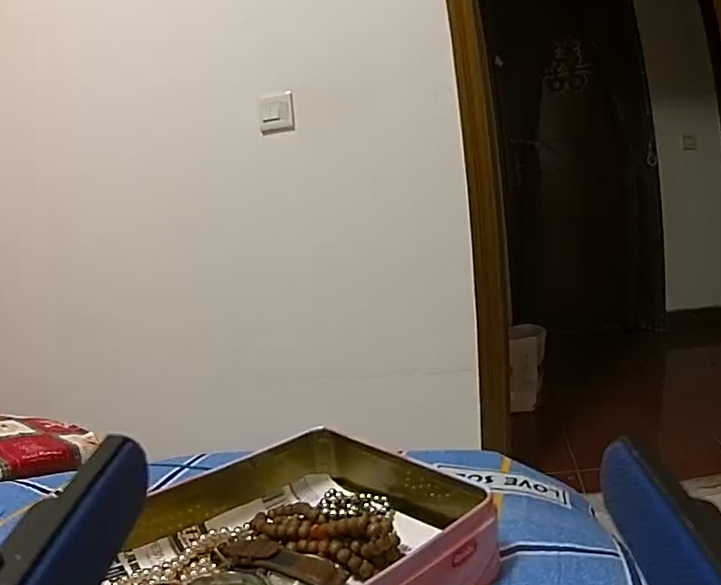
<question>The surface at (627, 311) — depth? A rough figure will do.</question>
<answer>279 centimetres</answer>
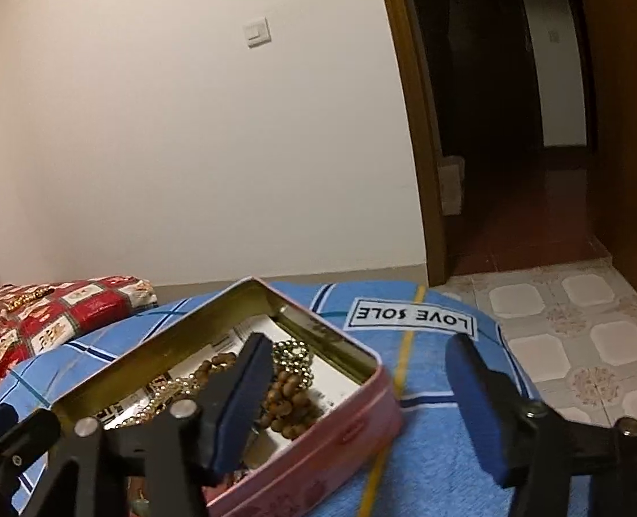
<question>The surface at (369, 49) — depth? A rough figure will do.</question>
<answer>98 centimetres</answer>
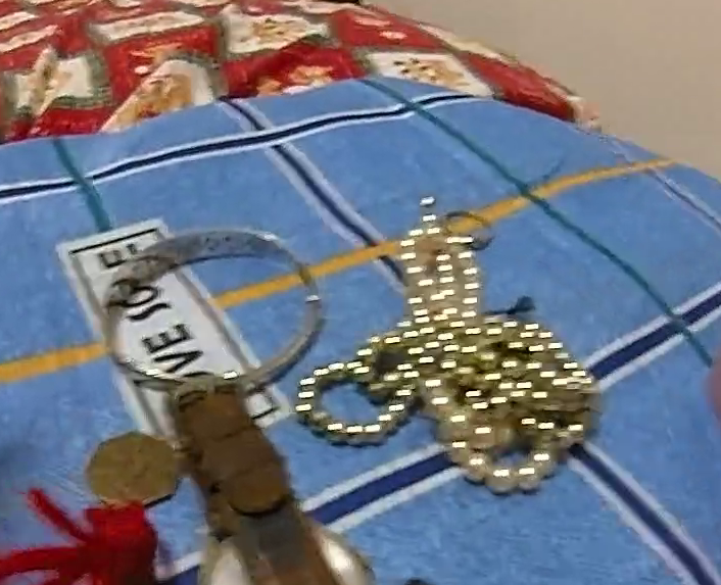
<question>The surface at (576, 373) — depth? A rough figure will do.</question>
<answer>17 centimetres</answer>
